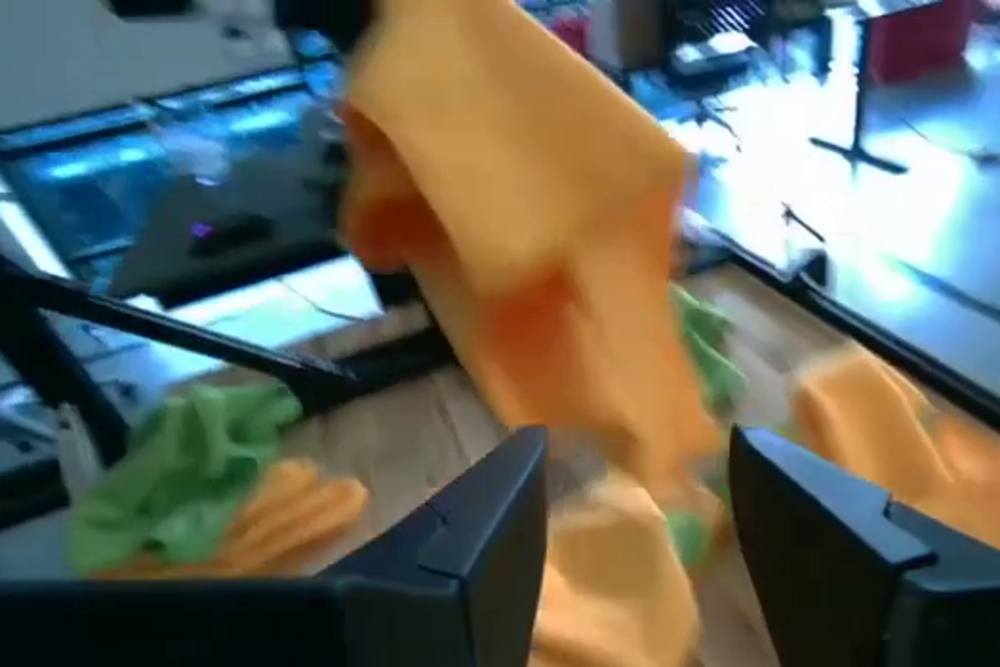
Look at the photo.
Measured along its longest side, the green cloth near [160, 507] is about twenty-one centimetres.
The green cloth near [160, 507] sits fifty-two centimetres from the camera.
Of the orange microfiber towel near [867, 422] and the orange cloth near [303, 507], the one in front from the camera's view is the orange microfiber towel.
